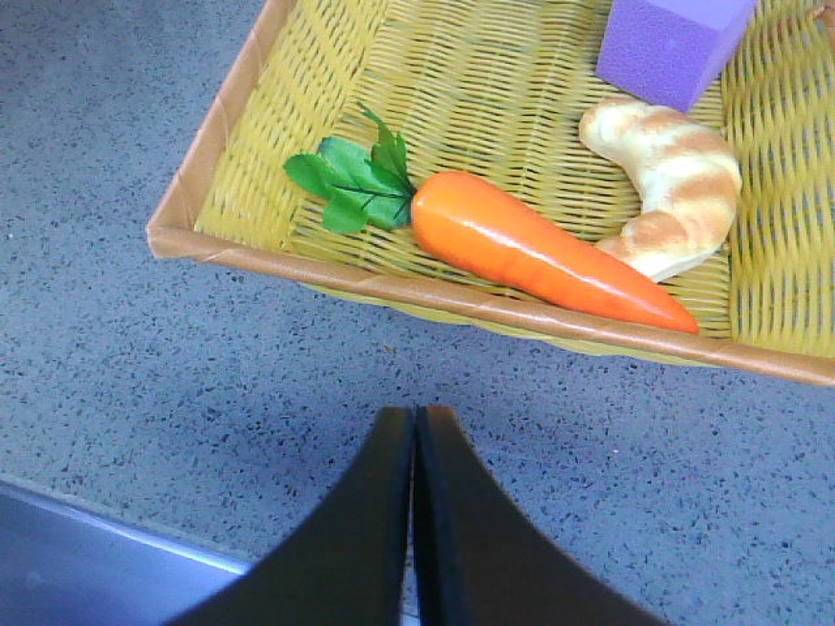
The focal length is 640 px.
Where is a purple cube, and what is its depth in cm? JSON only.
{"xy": [668, 48], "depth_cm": 34.2}
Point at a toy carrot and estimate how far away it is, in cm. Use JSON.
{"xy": [471, 224], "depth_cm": 27.7}
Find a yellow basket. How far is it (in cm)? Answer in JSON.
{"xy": [488, 84], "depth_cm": 37.5}
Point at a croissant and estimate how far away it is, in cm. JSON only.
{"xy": [683, 168], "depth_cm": 30.3}
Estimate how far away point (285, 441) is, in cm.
28.1
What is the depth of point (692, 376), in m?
0.302
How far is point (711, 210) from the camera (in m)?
0.294
